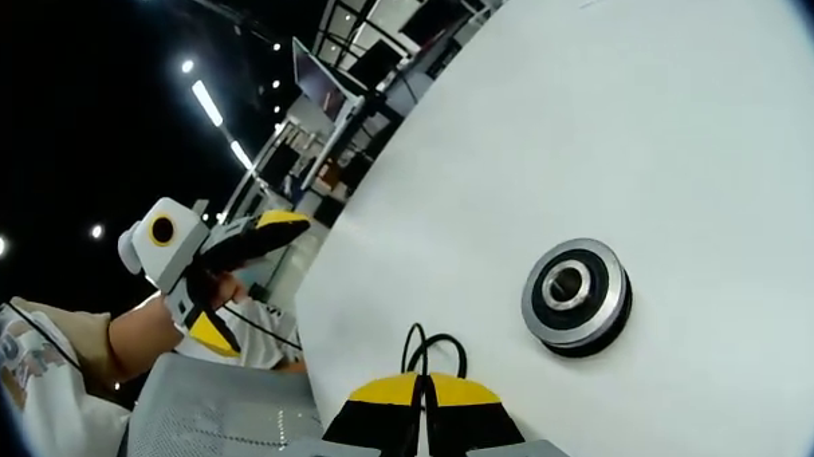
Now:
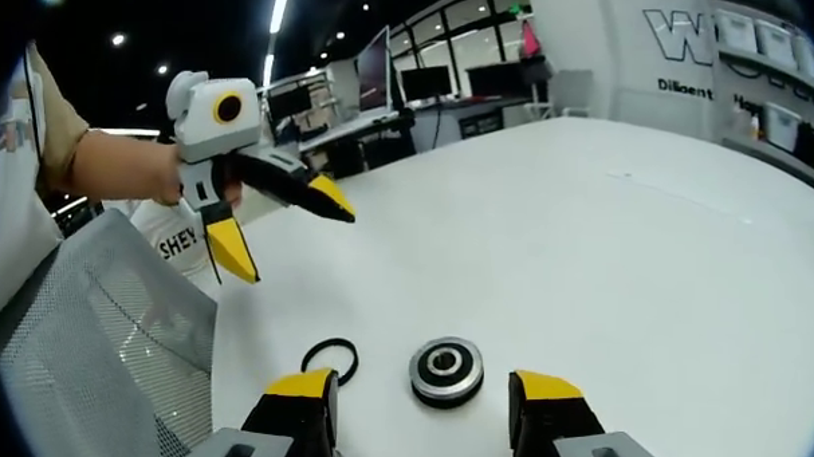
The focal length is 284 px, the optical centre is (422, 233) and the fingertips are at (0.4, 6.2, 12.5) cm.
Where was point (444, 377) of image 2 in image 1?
[576, 308]
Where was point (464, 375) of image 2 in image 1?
[603, 292]
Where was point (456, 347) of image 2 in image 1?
[572, 256]
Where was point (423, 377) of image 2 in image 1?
[550, 326]
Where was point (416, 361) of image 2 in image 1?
[529, 304]
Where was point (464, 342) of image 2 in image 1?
[578, 242]
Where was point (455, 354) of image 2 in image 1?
[576, 266]
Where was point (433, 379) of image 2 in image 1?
[566, 321]
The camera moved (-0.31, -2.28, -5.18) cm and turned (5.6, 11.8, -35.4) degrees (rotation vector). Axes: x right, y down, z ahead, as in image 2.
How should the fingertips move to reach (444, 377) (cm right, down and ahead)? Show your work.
In image 1: (576, 308)
Lens distortion: too large to triangulate
Depth ≈ 13.8 cm
Right of the camera ≈ 1.2 cm
Down from the camera ≈ 7.7 cm
From the fingertips = (right, down, depth) − fingertips = (1.2, 7.7, 13.8) − (0.4, 6.2, 12.5) = (0.8, 1.5, 1.3) cm
Would closing now pinch that exact spot? maybe
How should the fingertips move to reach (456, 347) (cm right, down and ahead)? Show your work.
In image 1: (572, 256)
Lens distortion: too large to triangulate
Depth ≈ 15.3 cm
Right of the camera ≈ 1.9 cm
Down from the camera ≈ 6.6 cm
From the fingertips = (right, down, depth) − fingertips = (1.9, 6.6, 15.3) − (0.4, 6.2, 12.5) = (1.5, 0.4, 2.8) cm
Would closing now pinch that exact spot? no
